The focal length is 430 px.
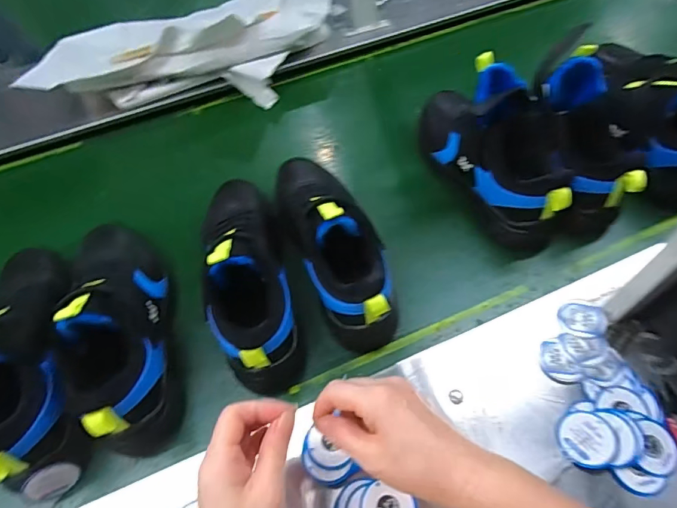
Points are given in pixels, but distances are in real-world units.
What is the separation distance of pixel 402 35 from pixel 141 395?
76.7 centimetres

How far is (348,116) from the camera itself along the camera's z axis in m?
0.734

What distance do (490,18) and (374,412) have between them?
82.2cm

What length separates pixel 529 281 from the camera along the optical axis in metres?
0.534

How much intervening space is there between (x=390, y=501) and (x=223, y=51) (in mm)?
686

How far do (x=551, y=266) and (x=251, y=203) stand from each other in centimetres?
40.5

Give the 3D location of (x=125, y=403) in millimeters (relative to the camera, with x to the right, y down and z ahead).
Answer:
(-199, 139, 397)

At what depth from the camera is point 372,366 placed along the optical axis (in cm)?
48.0

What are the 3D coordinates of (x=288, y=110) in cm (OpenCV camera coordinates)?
(-8.8, -25.2, 74.7)

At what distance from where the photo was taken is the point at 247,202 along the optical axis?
1.948 feet

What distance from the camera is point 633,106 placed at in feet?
1.888

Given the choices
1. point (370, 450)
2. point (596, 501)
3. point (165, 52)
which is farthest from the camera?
point (165, 52)

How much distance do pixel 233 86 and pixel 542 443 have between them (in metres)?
0.684

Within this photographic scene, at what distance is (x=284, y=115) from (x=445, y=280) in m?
0.413

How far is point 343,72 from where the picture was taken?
790mm

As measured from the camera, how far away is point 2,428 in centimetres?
38.2

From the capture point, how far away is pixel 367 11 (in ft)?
2.641

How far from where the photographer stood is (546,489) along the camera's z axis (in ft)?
0.889

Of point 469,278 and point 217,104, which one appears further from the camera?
point 217,104

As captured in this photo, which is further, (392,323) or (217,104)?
(217,104)

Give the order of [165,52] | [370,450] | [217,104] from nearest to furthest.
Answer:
[370,450] → [165,52] → [217,104]

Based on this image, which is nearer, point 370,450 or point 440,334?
point 370,450

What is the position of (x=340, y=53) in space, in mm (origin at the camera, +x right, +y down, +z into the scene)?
(4, -378, 802)
